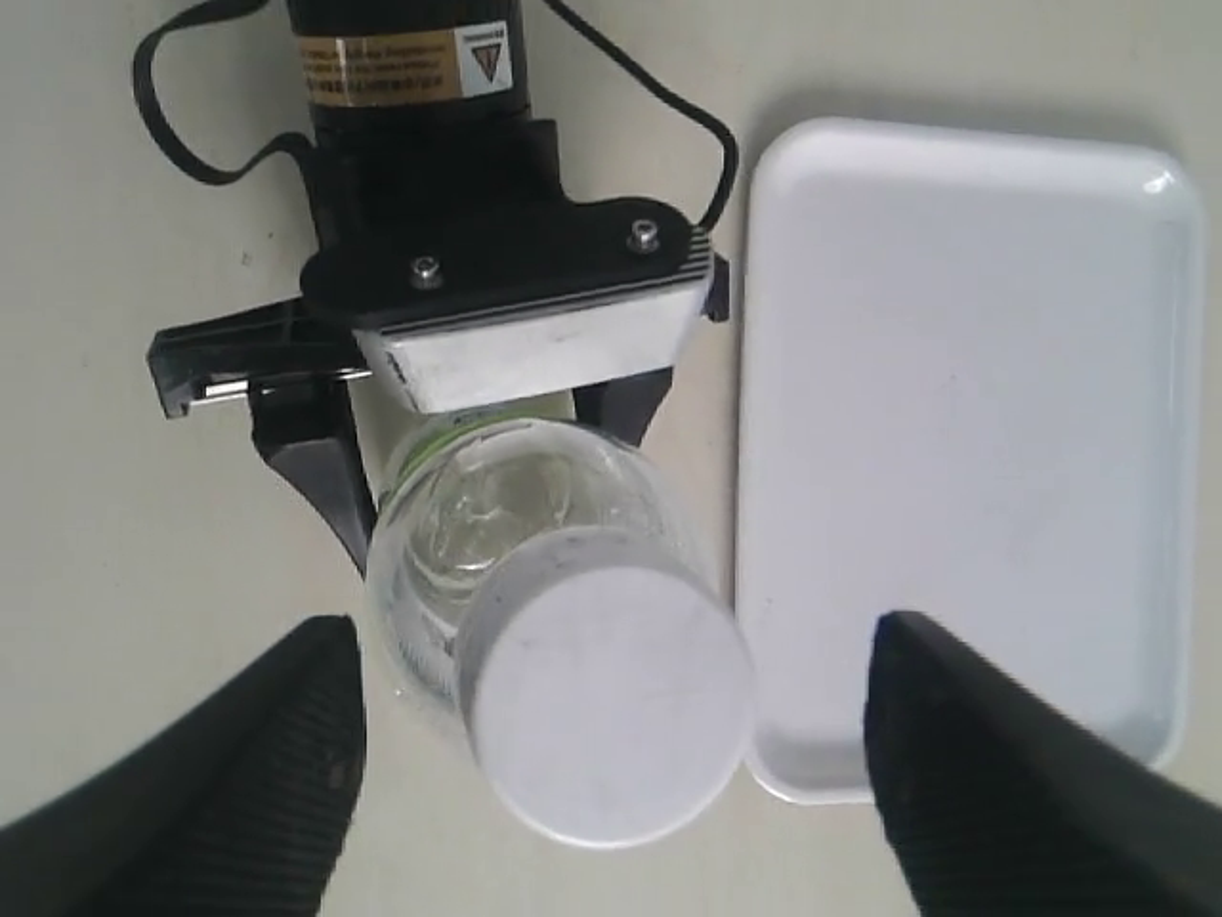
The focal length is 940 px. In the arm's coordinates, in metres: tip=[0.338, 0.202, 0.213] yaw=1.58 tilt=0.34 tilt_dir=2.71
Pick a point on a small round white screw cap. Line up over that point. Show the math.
Small round white screw cap: at (608, 713)
Spot straight below the gripper: (620, 685)
Error right in the picture ≈ -0.002 m
Error up in the picture ≈ -0.003 m
Picture right, in the arm's axes = (cos(yaw), sin(yaw)) = (cos(1.58), sin(1.58)) = (-0.009, 1.000)
Picture up, in the arm's axes = (-sin(yaw), cos(yaw)) = (-1.000, -0.009)
Move = error right · picture right + error up · picture up = -0.002 · (-0.009, 1.000) + (-0.003) · (-1.000, -0.009) = (0.003, -0.002) m
Target = tip + move = (0.338, 0.202) + (0.003, -0.002) = (0.341, 0.200) m
Length of the move = √(0.003² + (-0.002)²) = 0.004 m
Lined up already (within 0.02 m)? 0.004 < 0.02, so yes
